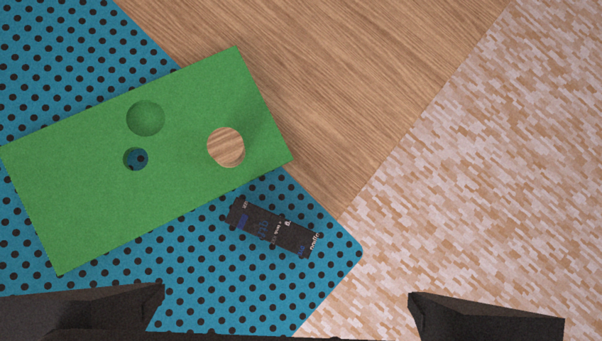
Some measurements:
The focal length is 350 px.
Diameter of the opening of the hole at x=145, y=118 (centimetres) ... 3.0 centimeters
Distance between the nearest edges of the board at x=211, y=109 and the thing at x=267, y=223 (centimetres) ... 0.7 centimeters
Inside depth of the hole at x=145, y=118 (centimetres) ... 0.6 centimeters
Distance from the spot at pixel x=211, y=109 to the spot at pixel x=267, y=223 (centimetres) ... 10.6 centimeters
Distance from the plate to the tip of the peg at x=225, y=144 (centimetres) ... 3.7 centimeters
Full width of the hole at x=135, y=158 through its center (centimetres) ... 2.0 centimeters
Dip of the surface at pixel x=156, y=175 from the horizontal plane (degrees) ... 0°
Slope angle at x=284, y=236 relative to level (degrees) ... 0°
